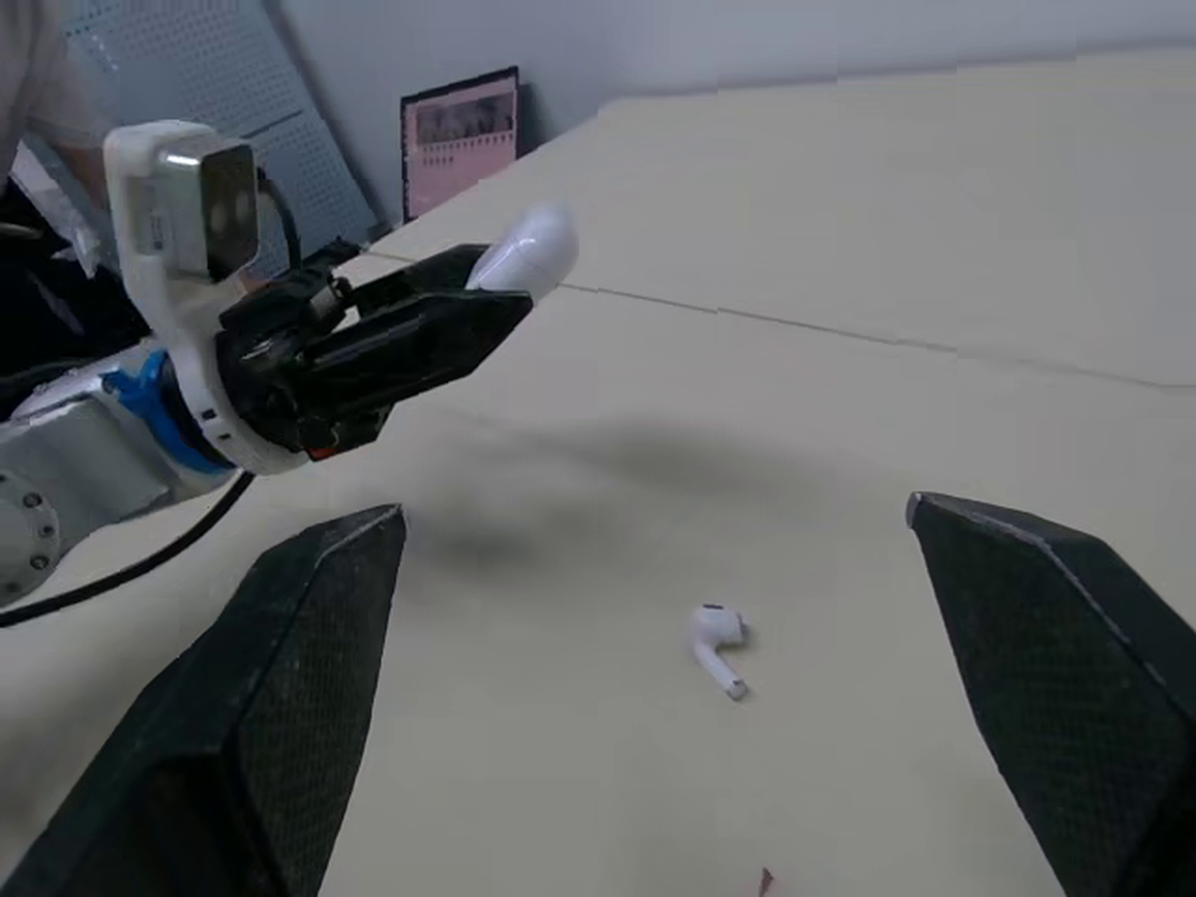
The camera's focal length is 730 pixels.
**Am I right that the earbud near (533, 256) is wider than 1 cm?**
Yes

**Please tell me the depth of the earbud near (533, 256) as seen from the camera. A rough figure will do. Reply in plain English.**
The distance between the lens and the earbud near (533, 256) is 24 cm.

